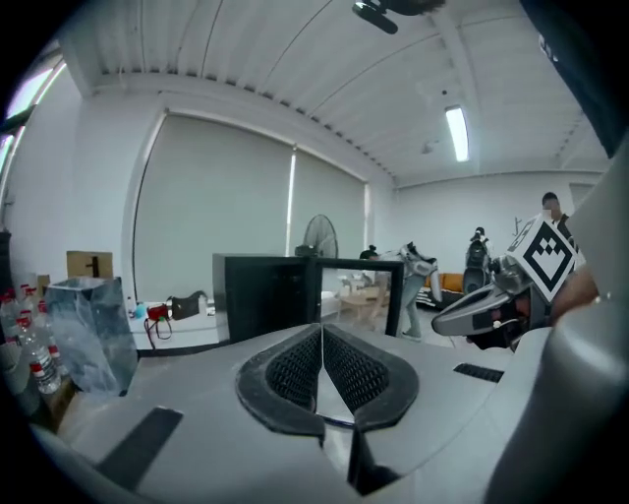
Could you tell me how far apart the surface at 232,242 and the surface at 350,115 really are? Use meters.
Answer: 2.30
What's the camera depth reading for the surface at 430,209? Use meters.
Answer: 2.88
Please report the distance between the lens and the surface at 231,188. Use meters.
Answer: 1.47
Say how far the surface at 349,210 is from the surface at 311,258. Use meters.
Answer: 2.33
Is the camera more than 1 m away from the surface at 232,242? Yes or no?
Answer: yes
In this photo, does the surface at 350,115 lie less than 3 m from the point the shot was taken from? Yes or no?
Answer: yes
